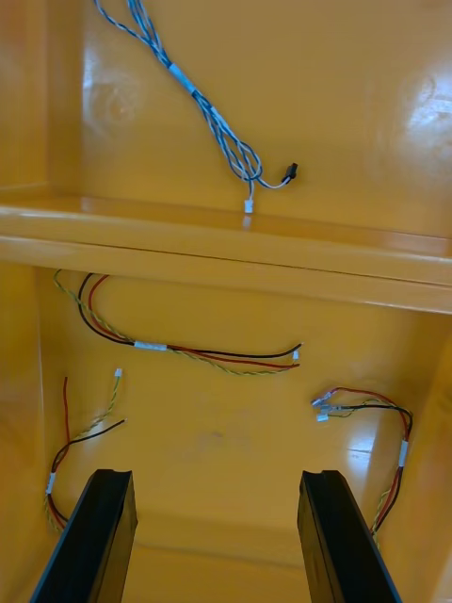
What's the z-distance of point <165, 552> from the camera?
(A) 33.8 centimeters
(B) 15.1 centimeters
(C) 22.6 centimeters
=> A
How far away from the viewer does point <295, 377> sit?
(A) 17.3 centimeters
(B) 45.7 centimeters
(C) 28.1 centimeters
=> C
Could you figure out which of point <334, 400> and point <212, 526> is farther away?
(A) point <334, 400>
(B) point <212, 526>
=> B
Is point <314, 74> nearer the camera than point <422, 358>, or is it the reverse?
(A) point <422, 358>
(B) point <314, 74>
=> B
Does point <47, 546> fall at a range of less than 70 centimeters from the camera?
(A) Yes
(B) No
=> A
